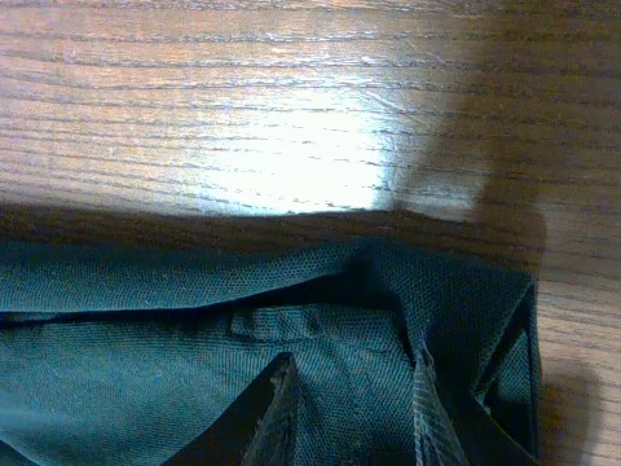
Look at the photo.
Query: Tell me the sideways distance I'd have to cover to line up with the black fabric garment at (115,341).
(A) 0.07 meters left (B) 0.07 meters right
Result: (A)
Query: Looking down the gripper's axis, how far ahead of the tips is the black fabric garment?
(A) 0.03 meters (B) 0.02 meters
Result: (A)
